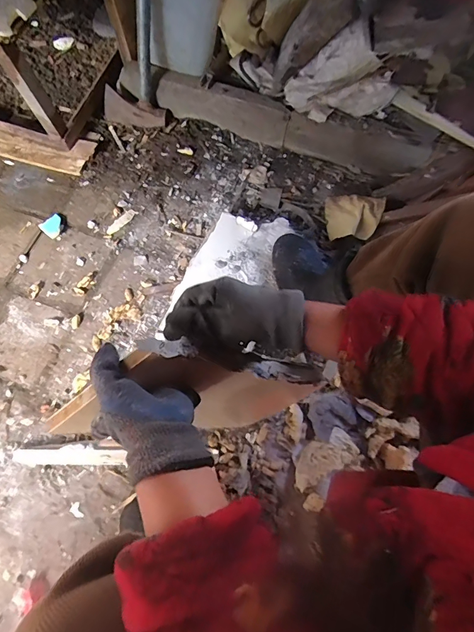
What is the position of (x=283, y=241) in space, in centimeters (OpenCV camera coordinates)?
(10.4, -16.9, 85.4)

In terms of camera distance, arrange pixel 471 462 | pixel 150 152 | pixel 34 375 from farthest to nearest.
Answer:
pixel 150 152
pixel 34 375
pixel 471 462

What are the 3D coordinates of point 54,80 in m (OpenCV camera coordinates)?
(-0.543, -0.701, 1.081)

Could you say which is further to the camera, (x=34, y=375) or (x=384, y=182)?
(x=384, y=182)

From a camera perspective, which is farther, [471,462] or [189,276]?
[189,276]

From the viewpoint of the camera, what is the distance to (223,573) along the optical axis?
0.264m

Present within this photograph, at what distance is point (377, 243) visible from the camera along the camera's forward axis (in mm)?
633

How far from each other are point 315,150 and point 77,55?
30.80 inches

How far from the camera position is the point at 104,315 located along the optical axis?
85.2 cm

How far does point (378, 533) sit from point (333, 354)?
0.572 feet

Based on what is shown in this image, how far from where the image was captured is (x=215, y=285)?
0.417m

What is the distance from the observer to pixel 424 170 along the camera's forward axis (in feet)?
3.204

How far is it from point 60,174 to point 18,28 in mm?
362

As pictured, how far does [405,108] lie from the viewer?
96.4 centimetres

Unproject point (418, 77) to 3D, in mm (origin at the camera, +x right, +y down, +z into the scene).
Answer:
(413, -544, 855)

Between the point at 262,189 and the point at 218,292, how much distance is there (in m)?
0.669

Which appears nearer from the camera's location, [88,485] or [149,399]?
[149,399]

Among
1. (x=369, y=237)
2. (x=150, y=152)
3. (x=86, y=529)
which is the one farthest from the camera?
(x=150, y=152)

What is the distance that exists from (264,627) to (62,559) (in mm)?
581

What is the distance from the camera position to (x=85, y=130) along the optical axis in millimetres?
1029

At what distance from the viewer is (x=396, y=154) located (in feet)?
3.240

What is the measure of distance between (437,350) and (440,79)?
2.680 feet

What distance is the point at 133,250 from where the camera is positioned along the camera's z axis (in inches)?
36.33
